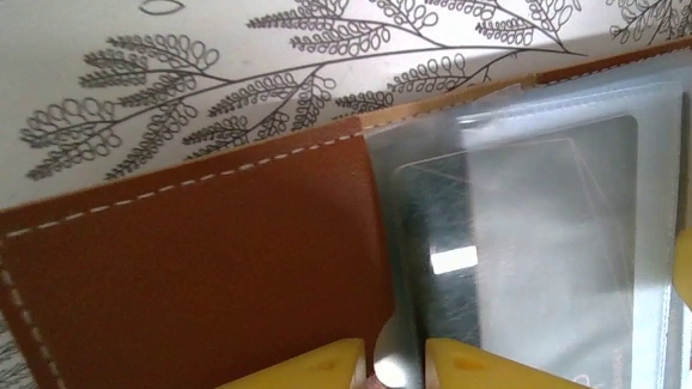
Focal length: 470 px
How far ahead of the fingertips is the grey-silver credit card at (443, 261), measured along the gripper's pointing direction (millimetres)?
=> 8
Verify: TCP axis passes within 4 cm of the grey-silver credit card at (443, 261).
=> Yes.
